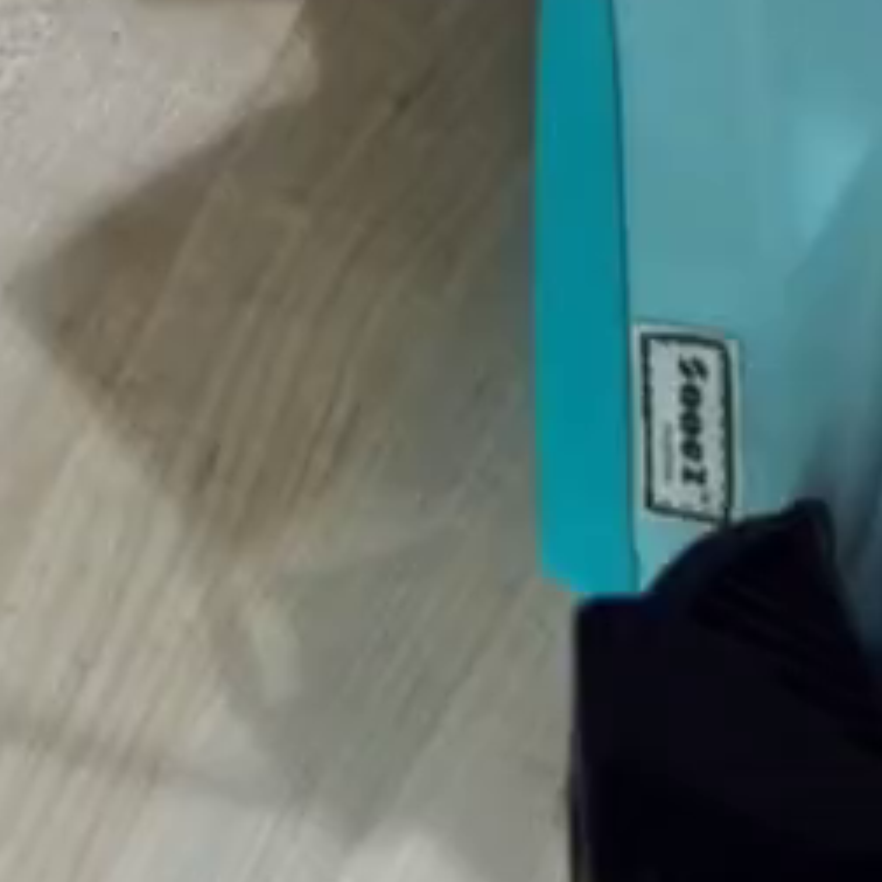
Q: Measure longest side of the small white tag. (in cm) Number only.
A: 3.0
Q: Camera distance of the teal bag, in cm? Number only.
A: 17.4
